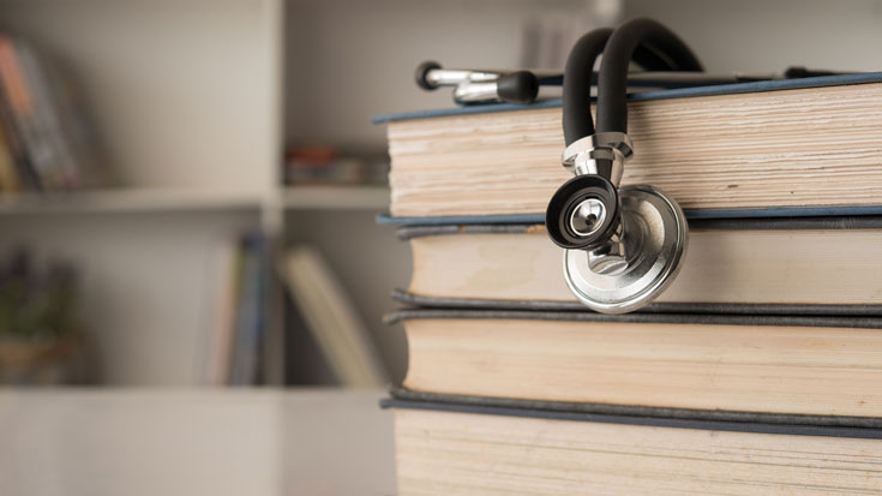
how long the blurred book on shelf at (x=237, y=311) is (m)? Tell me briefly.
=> Around 0.22 m, longest side.
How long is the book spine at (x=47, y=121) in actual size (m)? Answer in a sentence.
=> My estimate is 0.23 m.
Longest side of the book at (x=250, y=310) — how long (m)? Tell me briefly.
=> About 0.22 m, I think.
